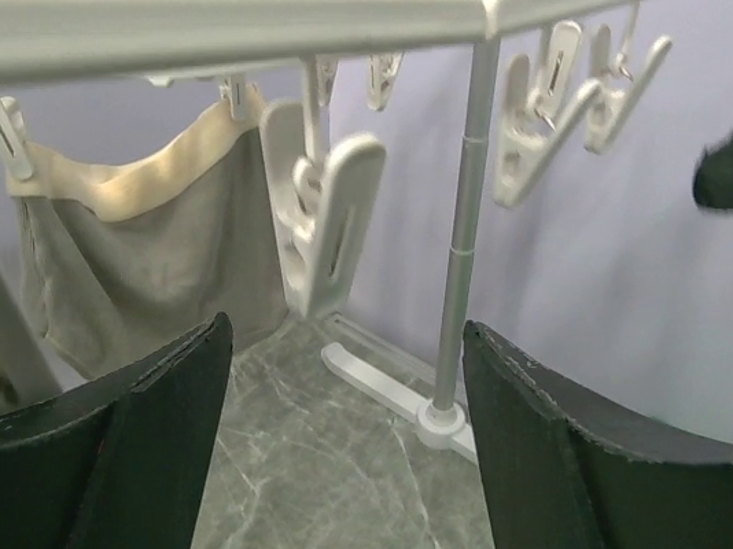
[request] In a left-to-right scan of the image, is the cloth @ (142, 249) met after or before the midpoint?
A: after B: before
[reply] B
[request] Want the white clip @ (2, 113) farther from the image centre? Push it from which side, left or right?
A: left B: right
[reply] B
